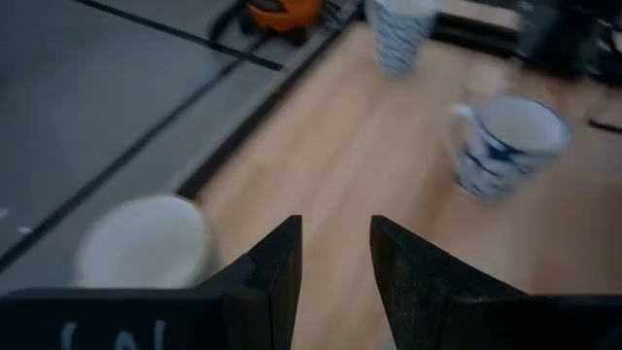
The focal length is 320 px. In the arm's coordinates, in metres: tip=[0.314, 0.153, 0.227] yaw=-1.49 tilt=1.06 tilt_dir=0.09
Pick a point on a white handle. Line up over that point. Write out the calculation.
White handle: at (461, 111)
Going straight down, the gripper lands: below the picture
Error right in the picture ≈ 0.150 m
Error up in the picture ≈ 0.225 m
Picture right, in the arm's axes = (cos(yaw), sin(yaw)) = (cos(-1.49), sin(-1.49)) = (0.081, -0.997)
Picture up, in the arm's axes = (-sin(yaw), cos(yaw)) = (0.997, 0.081)
Move = error right × picture right + error up × picture up = 0.150 × (0.081, -0.997) + 0.225 × (0.997, 0.081) = (0.236, -0.131) m
Target = tip + move = (0.314, 0.153) + (0.236, -0.131) = (0.550, 0.022) m
Distance to move = √(0.236² + (-0.131)²) = 0.270 m
Lined up already (within 0.02 m)? 0.270 ≥ 0.02, so no
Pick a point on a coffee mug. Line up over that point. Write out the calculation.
Coffee mug: at (519, 135)
Going straight down, the gripper lands: below the picture
Error right in the picture ≈ 0.192 m
Error up in the picture ≈ 0.179 m
Picture right, in the arm's axes = (cos(yaw), sin(yaw)) = (cos(-1.49), sin(-1.49)) = (0.081, -0.997)
Picture up, in the arm's axes = (-sin(yaw), cos(yaw)) = (0.997, 0.081)
Move = error right × picture right + error up × picture up = 0.192 × (0.081, -0.997) + 0.179 × (0.997, 0.081) = (0.194, -0.177) m
Target = tip + move = (0.314, 0.153) + (0.194, -0.177) = (0.508, -0.024) m
Distance to move = √(0.194² + (-0.177)²) = 0.263 m
Lined up already (within 0.02 m)? 0.263 ≥ 0.02, so no
